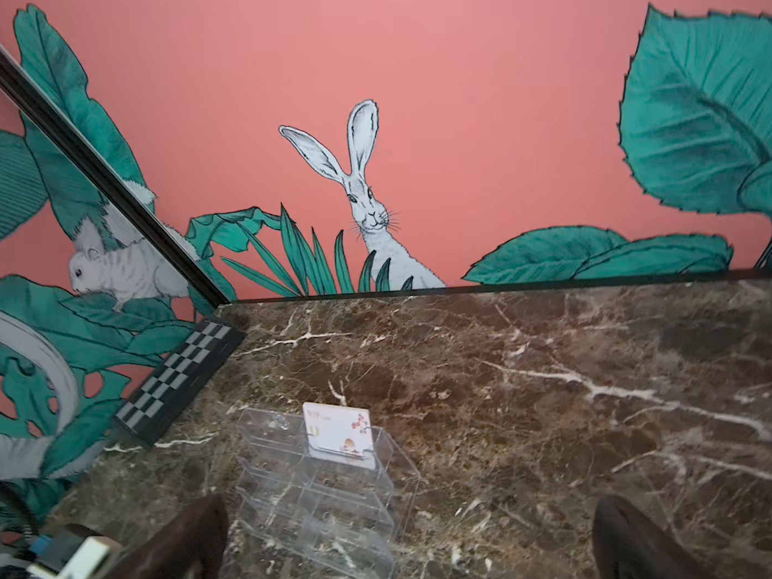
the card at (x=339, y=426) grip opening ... 2 in
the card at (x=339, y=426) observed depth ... 15 in
